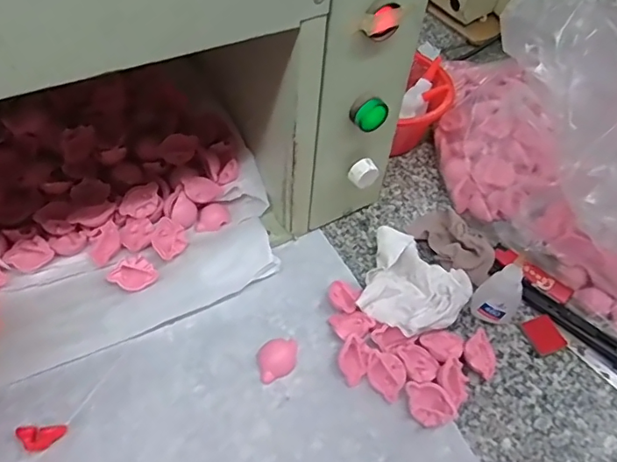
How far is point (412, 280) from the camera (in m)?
0.42
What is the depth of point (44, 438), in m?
0.34
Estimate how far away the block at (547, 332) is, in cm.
43.0
